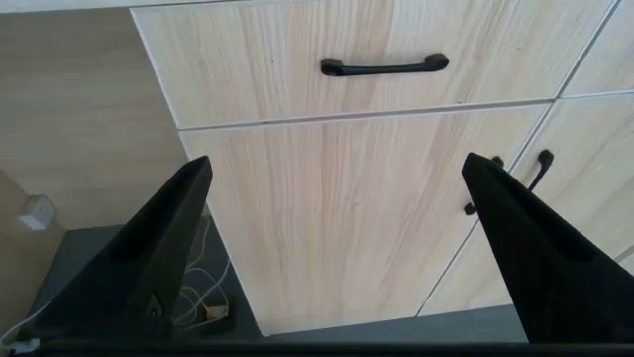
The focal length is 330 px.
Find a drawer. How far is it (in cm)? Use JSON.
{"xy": [239, 51], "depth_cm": 30.6}
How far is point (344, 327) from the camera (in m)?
1.014
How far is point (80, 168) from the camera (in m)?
1.008
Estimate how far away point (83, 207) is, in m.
1.156
